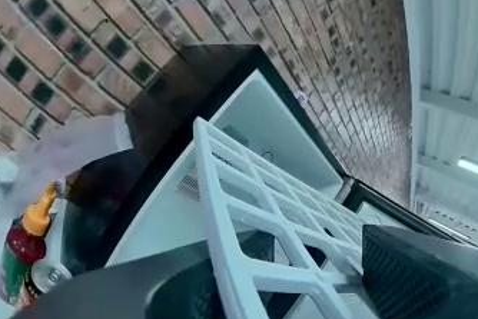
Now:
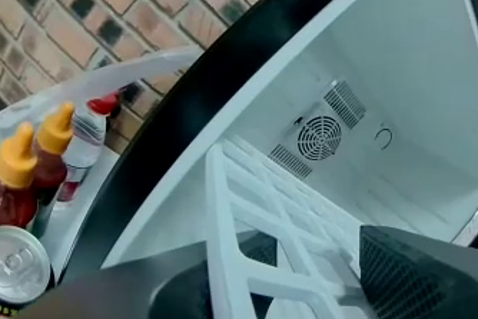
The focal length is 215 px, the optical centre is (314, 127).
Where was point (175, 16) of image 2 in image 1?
[95, 77]
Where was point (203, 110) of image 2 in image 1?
[152, 184]
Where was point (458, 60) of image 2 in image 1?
[286, 124]
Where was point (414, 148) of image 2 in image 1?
[289, 163]
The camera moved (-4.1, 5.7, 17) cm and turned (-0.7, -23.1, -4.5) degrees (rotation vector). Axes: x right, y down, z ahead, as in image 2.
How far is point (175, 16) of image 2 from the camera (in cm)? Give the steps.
Same point in image 1: (95, 77)
Lens distortion: too large to triangulate
Depth ≈ 31.8 cm
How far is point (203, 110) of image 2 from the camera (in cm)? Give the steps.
Same point in image 1: (152, 184)
Lens distortion: too large to triangulate
Depth ≈ 9.0 cm
